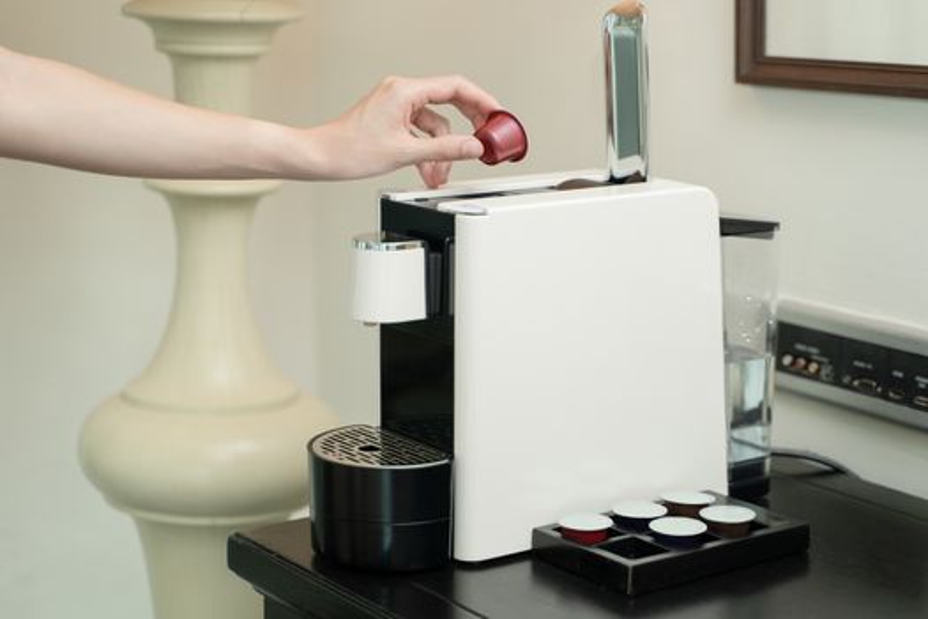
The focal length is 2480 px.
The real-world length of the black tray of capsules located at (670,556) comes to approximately 0.18 meters.
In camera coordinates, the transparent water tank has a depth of 1.84 meters.
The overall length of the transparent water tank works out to 0.20 meters.
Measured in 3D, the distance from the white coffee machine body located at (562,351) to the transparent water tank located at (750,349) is 0.23 meters.
